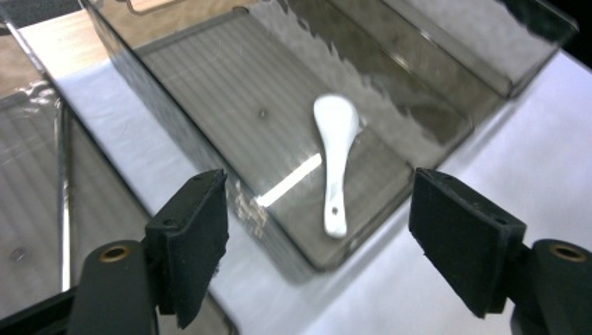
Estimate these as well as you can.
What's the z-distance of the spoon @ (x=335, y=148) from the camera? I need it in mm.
About 254 mm

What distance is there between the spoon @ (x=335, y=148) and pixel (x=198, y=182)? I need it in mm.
About 176 mm

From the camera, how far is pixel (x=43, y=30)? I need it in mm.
About 278 mm

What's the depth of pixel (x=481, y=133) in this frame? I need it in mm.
About 307 mm

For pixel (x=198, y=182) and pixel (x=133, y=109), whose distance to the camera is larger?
Pixel (x=133, y=109)

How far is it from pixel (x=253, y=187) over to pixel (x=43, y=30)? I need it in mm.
About 248 mm

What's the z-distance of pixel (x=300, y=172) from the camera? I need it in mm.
About 252 mm

